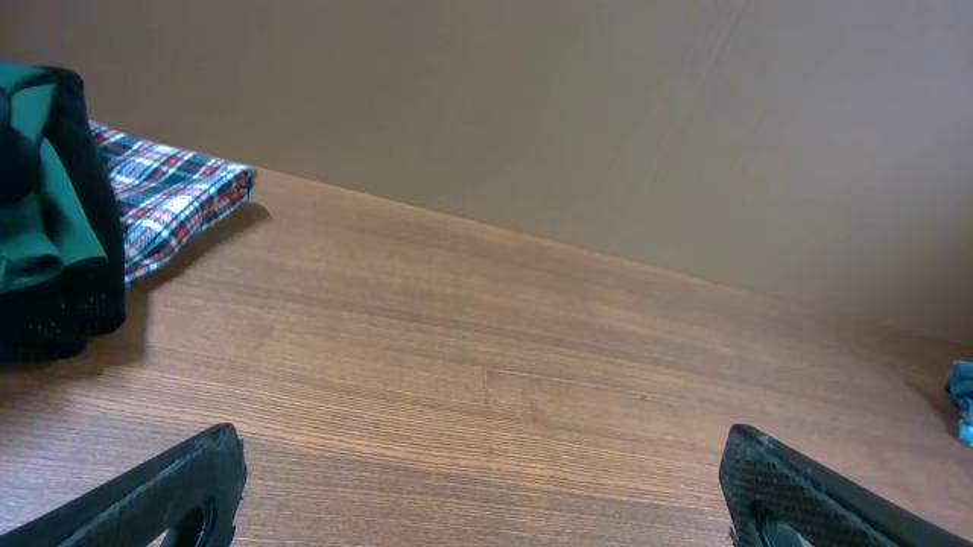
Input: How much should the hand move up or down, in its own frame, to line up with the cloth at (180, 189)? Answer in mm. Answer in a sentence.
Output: The gripper's vertical error to the cloth at (180, 189), expressed in its own frame, is 44mm down.
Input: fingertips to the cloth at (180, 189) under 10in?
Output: No.
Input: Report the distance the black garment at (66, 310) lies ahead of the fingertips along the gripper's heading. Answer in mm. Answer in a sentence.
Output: In the gripper's forward direction, the gap from the tips to the black garment at (66, 310) measures 159mm.
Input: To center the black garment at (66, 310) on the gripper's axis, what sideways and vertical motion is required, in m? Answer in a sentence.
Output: In the gripper's own frame, pointing the fingers straight at the black garment at (66, 310) calls for a shift of 0.229m to the left and 0.063m down.
